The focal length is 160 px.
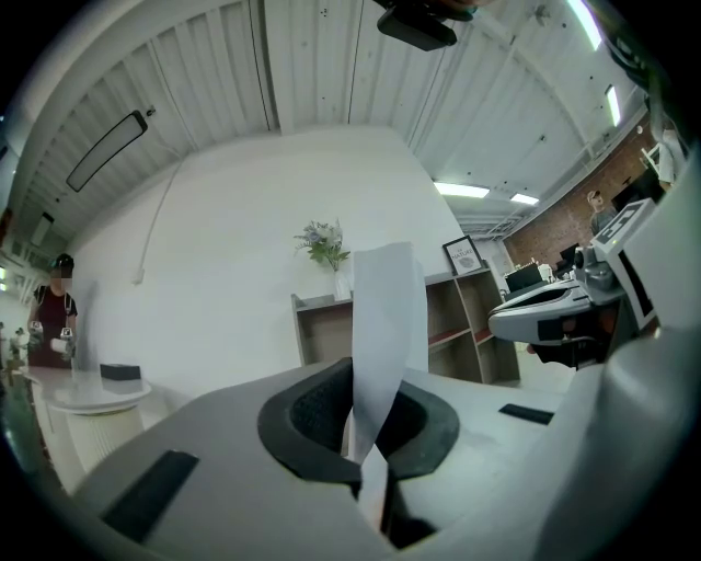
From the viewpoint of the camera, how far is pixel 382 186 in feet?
3.220

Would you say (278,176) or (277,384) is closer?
(277,384)

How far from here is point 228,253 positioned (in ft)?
2.357

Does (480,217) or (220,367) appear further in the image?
(480,217)

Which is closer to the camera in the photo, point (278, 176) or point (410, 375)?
point (410, 375)

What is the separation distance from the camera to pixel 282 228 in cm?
79.6

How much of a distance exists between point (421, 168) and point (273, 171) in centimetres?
112.0

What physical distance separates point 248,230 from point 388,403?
37.26 inches

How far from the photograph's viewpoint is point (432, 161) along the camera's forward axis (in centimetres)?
197.5

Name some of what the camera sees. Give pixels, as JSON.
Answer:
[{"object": "sheet", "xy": [383, 319]}]

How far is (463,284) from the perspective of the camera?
80.1 centimetres

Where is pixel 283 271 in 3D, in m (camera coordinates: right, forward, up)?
(-0.305, 0.725, 0.043)

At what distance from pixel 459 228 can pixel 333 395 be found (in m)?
1.201

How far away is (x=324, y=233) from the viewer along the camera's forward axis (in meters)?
0.569

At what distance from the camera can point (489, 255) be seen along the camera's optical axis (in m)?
4.420

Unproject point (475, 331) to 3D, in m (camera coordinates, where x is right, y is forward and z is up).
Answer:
(0.650, 0.719, -0.263)

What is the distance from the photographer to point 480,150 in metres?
1.776

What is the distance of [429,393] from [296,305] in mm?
544
